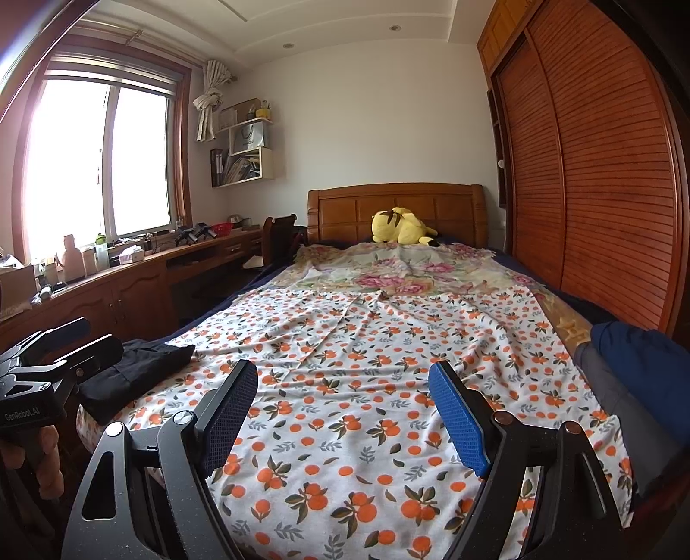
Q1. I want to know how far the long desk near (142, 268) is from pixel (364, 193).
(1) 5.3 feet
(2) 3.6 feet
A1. 1

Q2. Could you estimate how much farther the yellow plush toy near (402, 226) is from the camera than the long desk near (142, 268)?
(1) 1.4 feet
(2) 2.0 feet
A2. 2

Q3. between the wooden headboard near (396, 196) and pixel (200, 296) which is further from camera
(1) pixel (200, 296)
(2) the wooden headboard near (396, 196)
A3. 2

